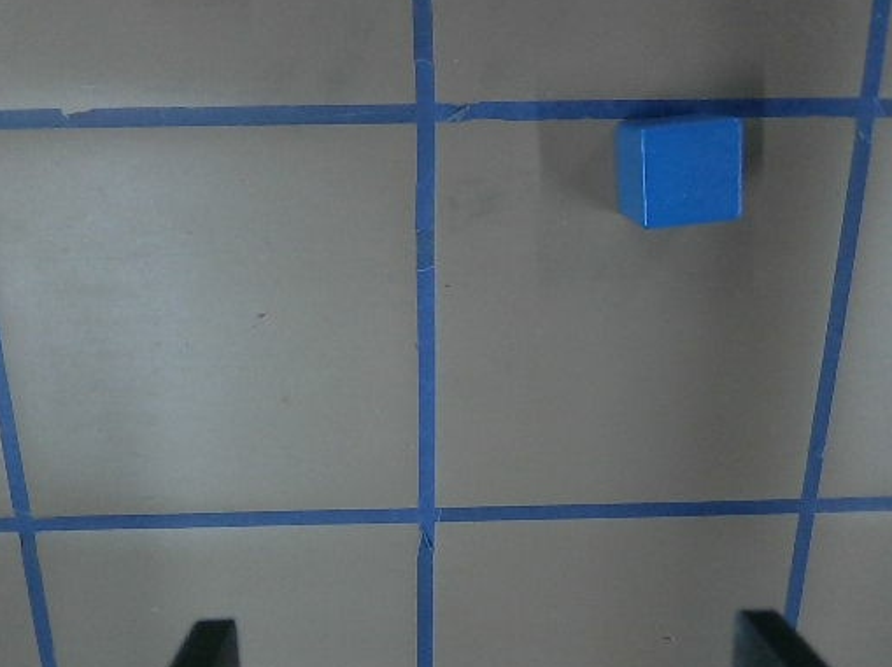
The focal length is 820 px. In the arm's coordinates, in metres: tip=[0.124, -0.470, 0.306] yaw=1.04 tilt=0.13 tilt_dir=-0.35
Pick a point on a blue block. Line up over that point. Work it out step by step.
Blue block: pixel (680, 165)
Going straight down, the gripper lands at: (429, 313)
Gap right in the image ≈ 0.121 m
Gap up in the image ≈ 0.080 m
Image right, in the arm's axes = (cos(yaw), sin(yaw)) = (cos(1.04), sin(1.04)) = (0.506, 0.862)
Image up, in the arm's axes = (-sin(yaw), cos(yaw)) = (-0.862, 0.506)
Move = gap right * image right + gap up * image up = 0.121 * (0.506, 0.862) + 0.080 * (-0.862, 0.506) = (-0.008, 0.145) m
Goal = tip + move = (0.124, -0.470) + (-0.008, 0.145) = (0.116, -0.325) m
Length of the move = sqrt((-0.008)^2 + 0.145^2) = 0.145 m
Lined up before moving (within 0.02 m)? 0.145 >= 0.02, so no
